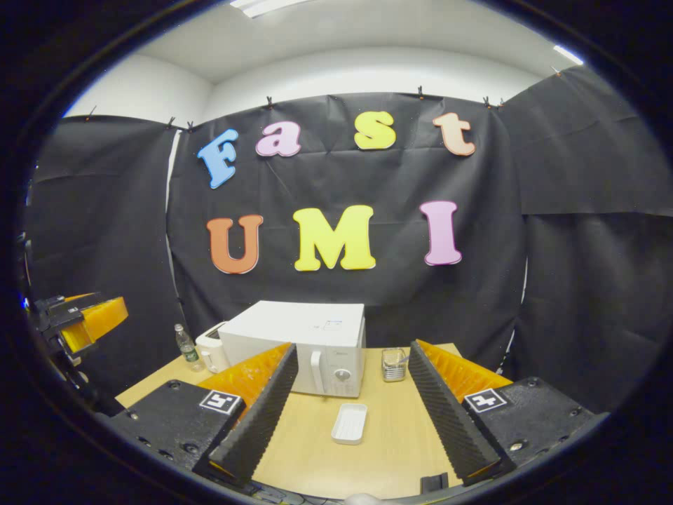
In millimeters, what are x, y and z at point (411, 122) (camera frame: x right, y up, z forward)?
(350, 716, 867)

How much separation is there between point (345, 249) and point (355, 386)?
630mm

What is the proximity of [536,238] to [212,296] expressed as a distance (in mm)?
1621

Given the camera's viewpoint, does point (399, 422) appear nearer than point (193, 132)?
Yes

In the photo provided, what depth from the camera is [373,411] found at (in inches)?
18.40

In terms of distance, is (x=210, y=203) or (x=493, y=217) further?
(x=210, y=203)

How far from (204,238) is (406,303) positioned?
105.2 cm

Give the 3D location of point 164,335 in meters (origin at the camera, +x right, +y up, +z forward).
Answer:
(-0.863, -0.455, 0.789)

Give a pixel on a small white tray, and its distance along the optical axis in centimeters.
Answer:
(349,424), 40.5 centimeters

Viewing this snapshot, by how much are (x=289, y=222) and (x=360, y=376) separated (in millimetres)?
768

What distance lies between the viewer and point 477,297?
2.810ft

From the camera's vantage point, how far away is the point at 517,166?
738 millimetres

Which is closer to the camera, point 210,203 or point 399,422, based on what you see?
point 399,422

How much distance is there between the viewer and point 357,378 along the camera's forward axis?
50.6 centimetres

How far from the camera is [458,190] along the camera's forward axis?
84.2 centimetres

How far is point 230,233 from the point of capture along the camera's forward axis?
3.323 ft

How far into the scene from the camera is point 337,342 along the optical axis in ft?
1.649

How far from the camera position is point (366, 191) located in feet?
3.086
